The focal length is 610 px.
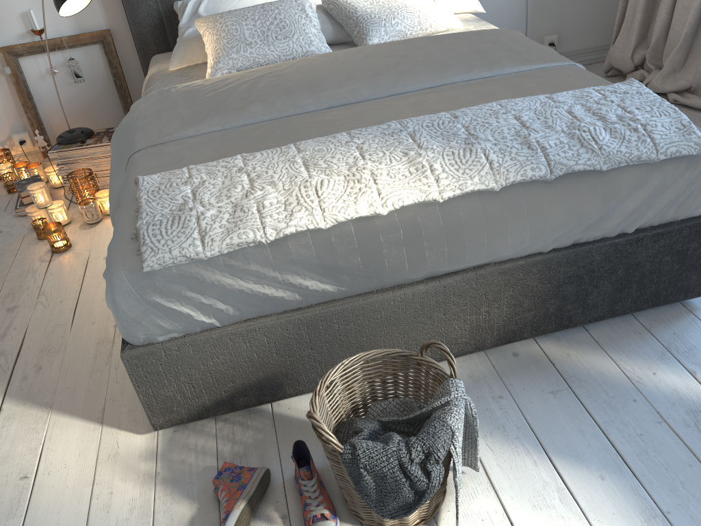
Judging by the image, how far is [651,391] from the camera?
1580 mm

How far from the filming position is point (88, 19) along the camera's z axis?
2.99m

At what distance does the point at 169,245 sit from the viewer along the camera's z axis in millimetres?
1362

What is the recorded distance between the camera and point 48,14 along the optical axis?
116 inches

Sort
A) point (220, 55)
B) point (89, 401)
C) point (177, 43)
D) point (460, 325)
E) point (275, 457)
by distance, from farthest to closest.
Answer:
point (177, 43), point (220, 55), point (89, 401), point (460, 325), point (275, 457)

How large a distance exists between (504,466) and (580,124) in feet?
2.86

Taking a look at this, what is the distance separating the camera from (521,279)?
5.27 ft

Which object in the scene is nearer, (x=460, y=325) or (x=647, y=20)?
(x=460, y=325)

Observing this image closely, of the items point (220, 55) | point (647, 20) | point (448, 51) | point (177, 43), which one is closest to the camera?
point (448, 51)

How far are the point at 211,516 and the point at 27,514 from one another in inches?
18.4

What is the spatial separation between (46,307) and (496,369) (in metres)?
1.61

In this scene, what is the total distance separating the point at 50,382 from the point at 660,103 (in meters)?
1.93

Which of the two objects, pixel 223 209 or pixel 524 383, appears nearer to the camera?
pixel 223 209

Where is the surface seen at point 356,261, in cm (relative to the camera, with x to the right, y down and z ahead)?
(1, -3, 143)

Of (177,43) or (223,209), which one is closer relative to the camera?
(223,209)

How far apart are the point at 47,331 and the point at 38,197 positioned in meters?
0.80

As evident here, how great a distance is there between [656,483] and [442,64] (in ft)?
4.72

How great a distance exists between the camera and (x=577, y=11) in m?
3.52

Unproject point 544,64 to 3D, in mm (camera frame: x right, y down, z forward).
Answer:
(671, -723, 2098)

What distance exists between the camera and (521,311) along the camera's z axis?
167 cm

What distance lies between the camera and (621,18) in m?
3.27

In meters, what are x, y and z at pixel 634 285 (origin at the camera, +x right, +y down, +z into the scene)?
(0.80, 0.03, 1.71)

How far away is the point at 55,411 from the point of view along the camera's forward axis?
1.76 meters
